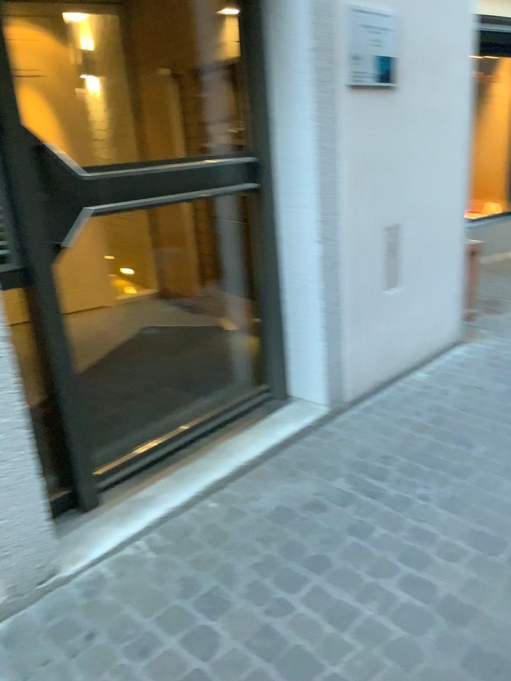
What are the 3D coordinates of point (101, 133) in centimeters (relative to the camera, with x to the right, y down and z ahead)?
(-123, -161, 457)

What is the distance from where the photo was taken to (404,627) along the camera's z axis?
150 centimetres

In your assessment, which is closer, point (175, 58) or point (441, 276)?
point (441, 276)

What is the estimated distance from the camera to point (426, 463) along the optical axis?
2252 millimetres

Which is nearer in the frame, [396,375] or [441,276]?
[396,375]

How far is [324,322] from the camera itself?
8.18 ft

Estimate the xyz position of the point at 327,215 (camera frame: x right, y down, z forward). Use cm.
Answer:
(31, -49, 238)

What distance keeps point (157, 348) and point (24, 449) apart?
2.10 metres

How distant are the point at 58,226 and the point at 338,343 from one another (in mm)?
1347

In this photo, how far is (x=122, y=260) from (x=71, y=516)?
3077mm

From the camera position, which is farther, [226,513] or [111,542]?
[226,513]

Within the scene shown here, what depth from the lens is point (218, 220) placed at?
3.83 m

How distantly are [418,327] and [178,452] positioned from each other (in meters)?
1.58

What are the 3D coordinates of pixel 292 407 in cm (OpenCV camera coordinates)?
(18, 34, 262)

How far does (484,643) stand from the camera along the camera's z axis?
1462mm

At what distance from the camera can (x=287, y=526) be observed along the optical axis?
1914mm

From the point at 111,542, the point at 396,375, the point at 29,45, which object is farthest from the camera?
the point at 29,45

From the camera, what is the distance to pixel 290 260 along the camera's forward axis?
2.47 meters

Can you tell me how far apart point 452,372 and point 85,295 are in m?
2.99

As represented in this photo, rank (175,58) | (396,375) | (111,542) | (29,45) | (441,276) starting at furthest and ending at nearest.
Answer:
(29,45) > (175,58) > (441,276) > (396,375) > (111,542)

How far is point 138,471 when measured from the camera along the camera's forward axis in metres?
2.16

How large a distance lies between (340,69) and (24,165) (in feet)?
4.35

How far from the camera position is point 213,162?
2234mm
